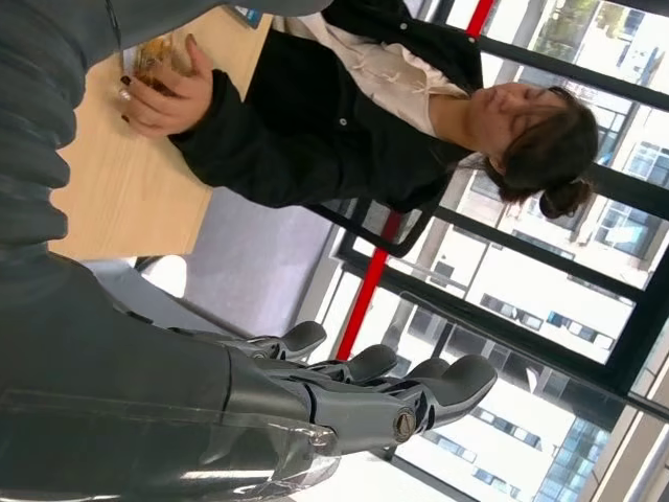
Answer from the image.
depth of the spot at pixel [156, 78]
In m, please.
0.517m
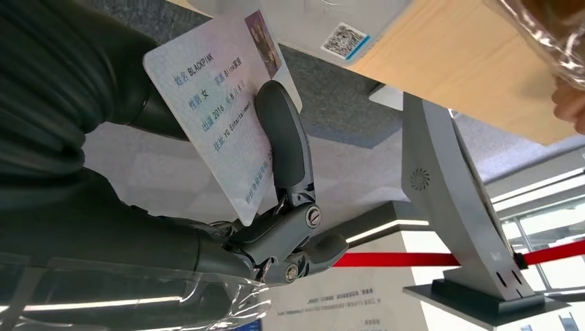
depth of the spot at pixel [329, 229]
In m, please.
3.963m
